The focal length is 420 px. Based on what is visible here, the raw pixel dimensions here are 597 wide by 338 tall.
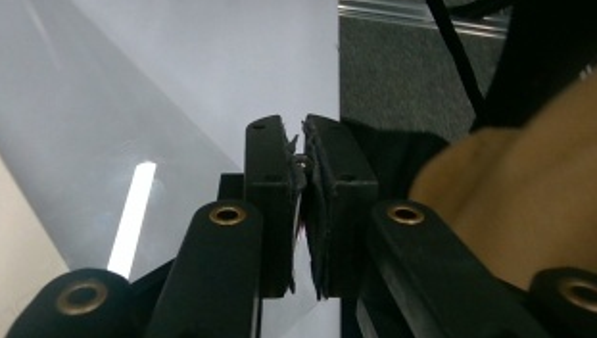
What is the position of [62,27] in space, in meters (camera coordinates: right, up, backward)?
(-0.125, 0.075, -0.211)

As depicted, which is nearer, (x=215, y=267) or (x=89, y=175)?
(x=215, y=267)

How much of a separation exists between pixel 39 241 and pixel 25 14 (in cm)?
13.2

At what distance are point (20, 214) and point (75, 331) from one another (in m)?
0.137

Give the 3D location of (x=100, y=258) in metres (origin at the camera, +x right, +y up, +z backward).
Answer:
(-0.077, -0.035, -0.157)

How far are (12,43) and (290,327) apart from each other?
0.195m

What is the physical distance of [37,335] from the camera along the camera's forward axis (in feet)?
0.169

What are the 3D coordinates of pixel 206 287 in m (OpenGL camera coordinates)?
(-0.014, -0.017, -0.060)

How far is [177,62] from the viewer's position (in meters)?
0.210

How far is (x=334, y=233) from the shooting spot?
0.086m

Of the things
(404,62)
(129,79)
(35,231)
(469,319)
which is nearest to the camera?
(469,319)

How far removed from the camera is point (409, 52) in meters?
1.180

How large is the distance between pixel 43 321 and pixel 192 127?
14.6 centimetres

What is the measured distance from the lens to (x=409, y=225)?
76 mm

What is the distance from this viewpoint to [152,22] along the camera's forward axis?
0.727 feet

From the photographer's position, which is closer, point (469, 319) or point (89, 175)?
point (469, 319)

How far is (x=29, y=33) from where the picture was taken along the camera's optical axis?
0.676 feet

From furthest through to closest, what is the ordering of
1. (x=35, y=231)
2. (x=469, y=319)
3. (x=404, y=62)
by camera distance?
1. (x=404, y=62)
2. (x=35, y=231)
3. (x=469, y=319)

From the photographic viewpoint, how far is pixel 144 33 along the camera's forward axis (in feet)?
0.712

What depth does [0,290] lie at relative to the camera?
0.146m

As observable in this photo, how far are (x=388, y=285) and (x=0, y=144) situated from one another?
0.181m

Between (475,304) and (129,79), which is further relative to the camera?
(129,79)

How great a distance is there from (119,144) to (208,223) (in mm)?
128
